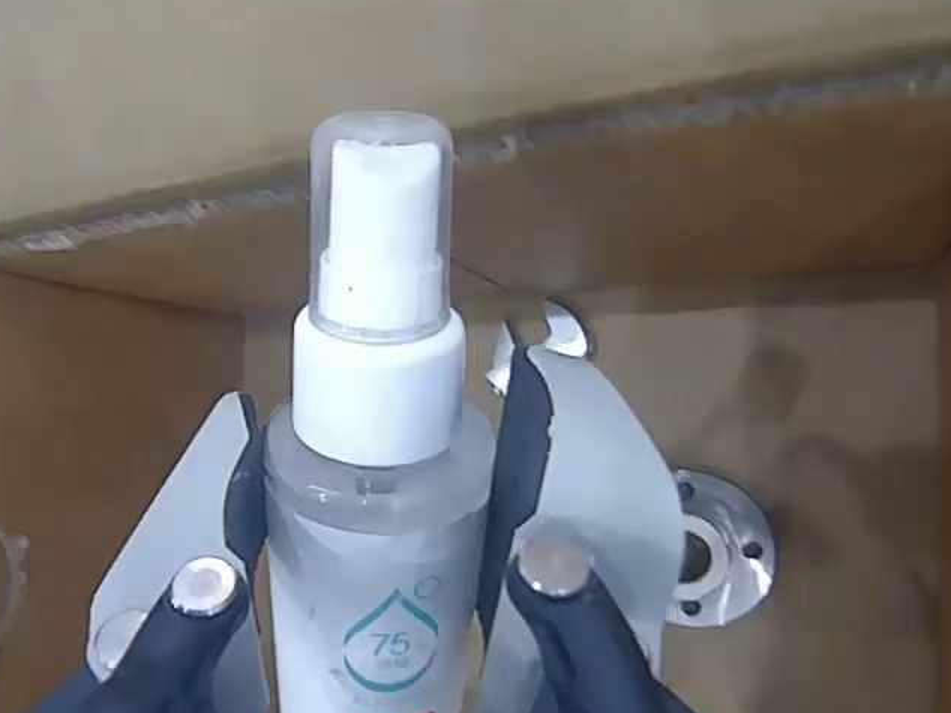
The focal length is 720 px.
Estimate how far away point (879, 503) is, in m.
0.24
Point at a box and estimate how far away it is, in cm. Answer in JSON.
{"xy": [810, 2], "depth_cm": 10.7}
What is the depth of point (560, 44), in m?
0.12
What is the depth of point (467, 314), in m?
0.31
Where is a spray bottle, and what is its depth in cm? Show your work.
Pixel: (377, 458)
Opposite edges: (268, 464), (487, 488)
Apparent span = √((487 − 268)² + (488 − 464)²) = 220 px
Real span ≈ 3.2 cm
Depth = focal length × real span ÷ apparent span = 720 × 3.2 ÷ 220 = 10.5 cm
